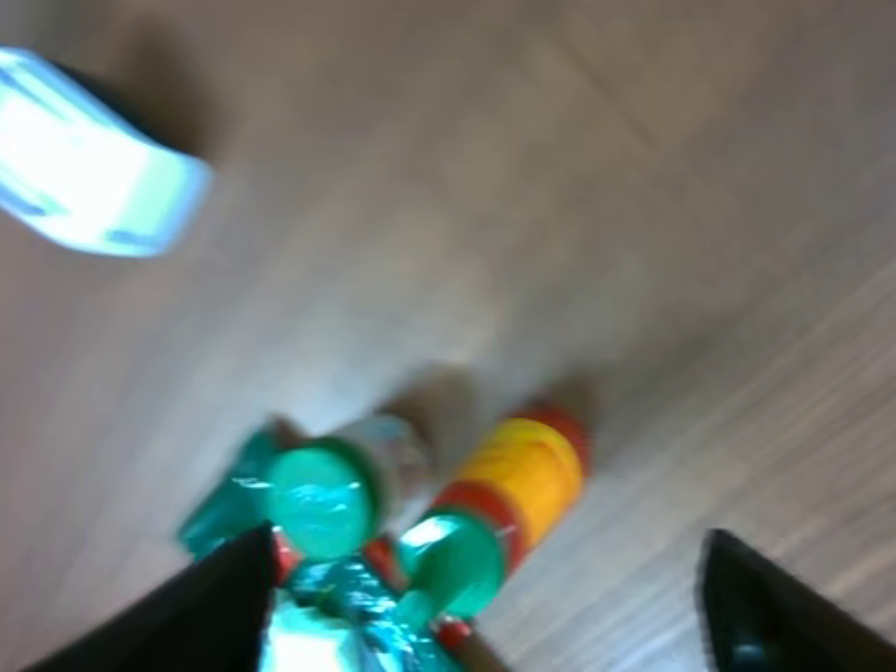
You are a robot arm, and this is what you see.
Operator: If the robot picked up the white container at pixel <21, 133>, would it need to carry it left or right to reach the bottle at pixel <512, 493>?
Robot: right
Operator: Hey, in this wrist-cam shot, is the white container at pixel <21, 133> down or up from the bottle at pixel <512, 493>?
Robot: up
